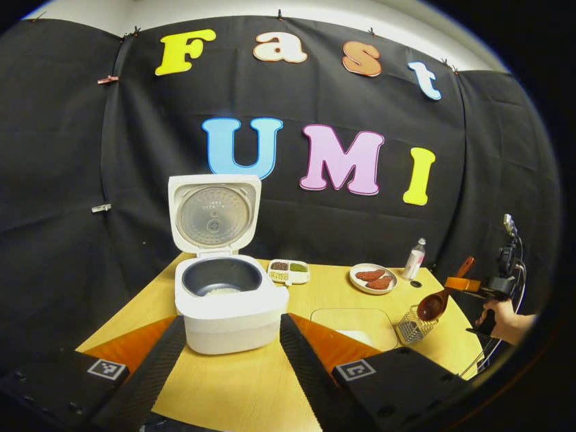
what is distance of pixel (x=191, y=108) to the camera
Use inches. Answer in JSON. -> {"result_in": 29.7}
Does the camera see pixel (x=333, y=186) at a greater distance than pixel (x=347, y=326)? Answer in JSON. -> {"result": true}
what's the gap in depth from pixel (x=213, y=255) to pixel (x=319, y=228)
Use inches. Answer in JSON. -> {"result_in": 13.4}
